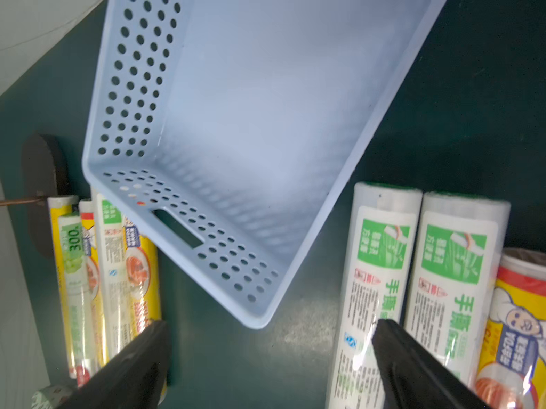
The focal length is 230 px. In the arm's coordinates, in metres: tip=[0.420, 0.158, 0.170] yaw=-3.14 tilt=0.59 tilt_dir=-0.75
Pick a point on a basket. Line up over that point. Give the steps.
Basket: pixel (240, 101)
Spot straight below the gripper: (338, 250)
Offset right in the image ≈ -0.106 m
Offset up in the image ≈ 0.144 m
Image right, in the arm's axes = (cos(yaw), sin(yaw)) = (cos(-3.14), sin(-3.14)) = (-1.000, -0.002)
Image up, in the arm's axes = (-sin(yaw), cos(yaw)) = (0.002, -1.000)
Move = offset right × image right + offset up × image up = -0.106 × (-1.000, -0.002) + 0.144 × (0.002, -1.000) = (0.106, -0.144) m
Goal = tip + move = (0.420, 0.158) + (0.106, -0.144) = (0.526, 0.014) m
Length of the move = √(0.106² + (-0.144)²) = 0.179 m
Lined up to begin with (within 0.02 m)? 0.179 ≥ 0.02, so no
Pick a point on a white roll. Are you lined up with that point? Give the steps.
White roll: pixel (386, 207)
Spot straight below the gripper: (338, 250)
Offset right in the image ≈ 0.039 m
Offset up in the image ≈ 0.045 m
Image right, in the arm's axes = (cos(yaw), sin(yaw)) = (cos(-3.14), sin(-3.14)) = (-1.000, -0.002)
Image up, in the arm's axes = (-sin(yaw), cos(yaw)) = (0.002, -1.000)
Move = offset right × image right + offset up × image up = 0.039 × (-1.000, -0.002) + 0.045 × (0.002, -1.000) = (-0.039, -0.045) m
Goal = tip + move = (0.420, 0.158) + (-0.039, -0.045) = (0.381, 0.113) m
Length of the move = √((-0.039)² + (-0.045)²) = 0.060 m
Lined up (within 0.02 m)? 0.060 ≥ 0.02, so no
